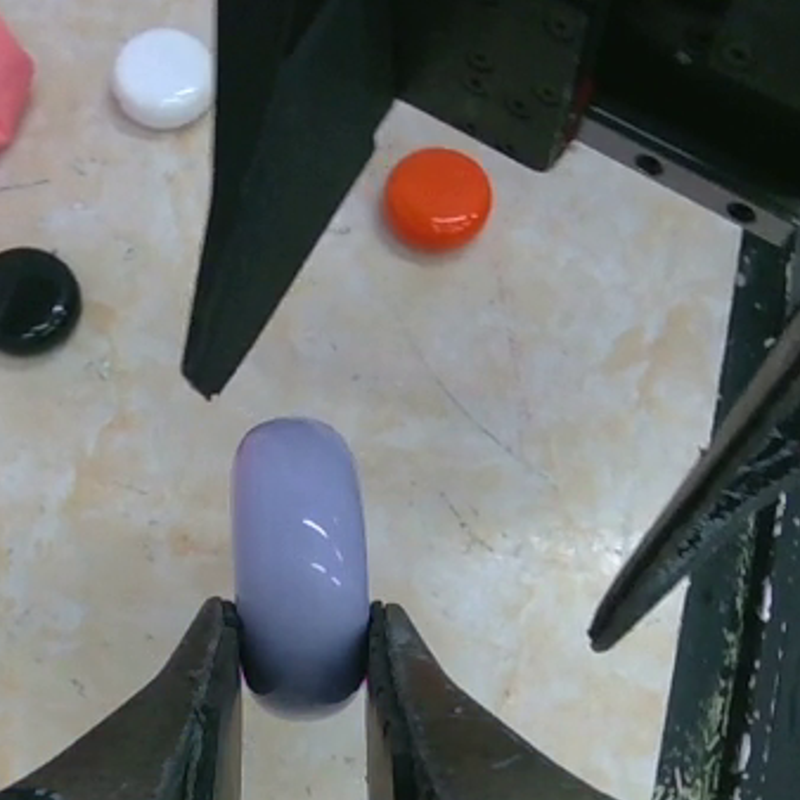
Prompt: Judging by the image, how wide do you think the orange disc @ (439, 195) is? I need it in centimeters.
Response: 4.7 cm

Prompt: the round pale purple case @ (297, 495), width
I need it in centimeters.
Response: 1.9 cm

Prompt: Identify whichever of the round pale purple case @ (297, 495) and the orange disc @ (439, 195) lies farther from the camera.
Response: the orange disc

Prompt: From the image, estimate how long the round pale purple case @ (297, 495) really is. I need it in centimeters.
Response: 4.6 cm

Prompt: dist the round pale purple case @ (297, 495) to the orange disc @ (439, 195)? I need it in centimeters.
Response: 31.3 cm

